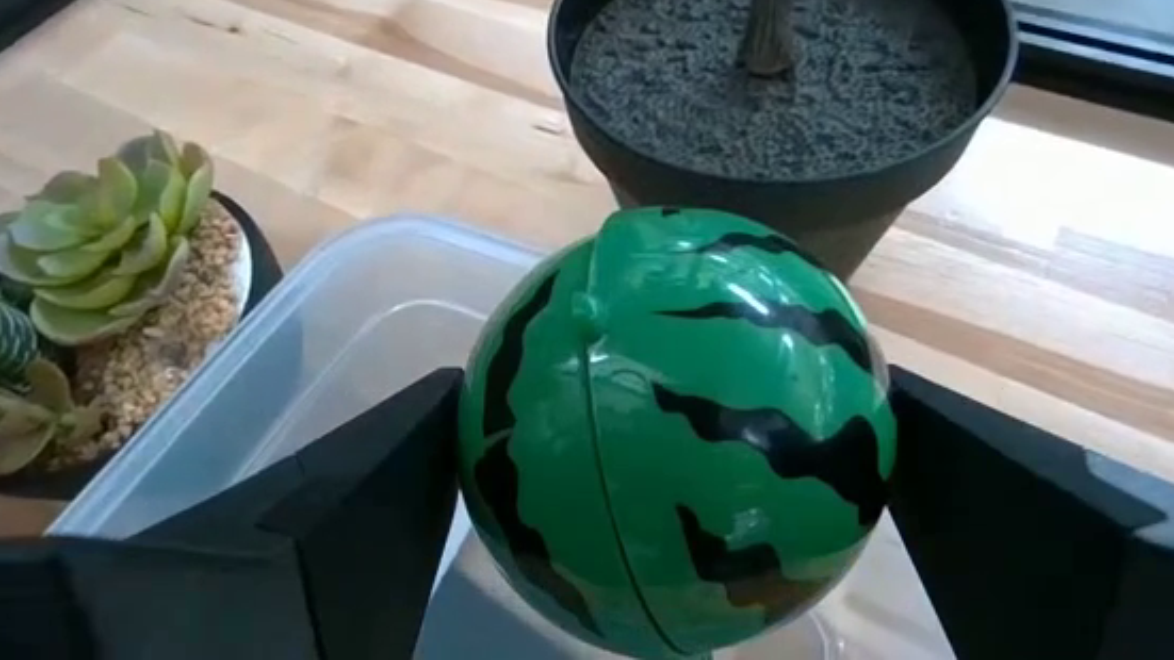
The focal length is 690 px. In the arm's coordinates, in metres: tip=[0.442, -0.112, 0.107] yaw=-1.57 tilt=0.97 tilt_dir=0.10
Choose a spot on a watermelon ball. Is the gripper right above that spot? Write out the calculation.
Watermelon ball: pixel (678, 429)
Going straight down, the gripper lands at: (675, 395)
Gap right in the picture: about 0.001 m
Gap up in the picture: about -0.017 m
Picture right, in the arm's axes = (cos(yaw), sin(yaw)) = (cos(-1.57), sin(-1.57)) = (0.001, -1.000)
Picture up, in the arm's axes = (-sin(yaw), cos(yaw)) = (1.000, 0.001)
Move = gap right * picture right + gap up * picture up = 0.001 * (0.001, -1.000) + (-0.017) * (1.000, 0.001) = (-0.017, -0.001) m
Target = tip + move = (0.442, -0.112) + (-0.017, -0.001) = (0.425, -0.113) m
Length of the move = sqrt((-0.017)^2 + (-0.001)^2) = 0.017 m
Lined up (within 0.02 m)? 0.017 < 0.02, so yes
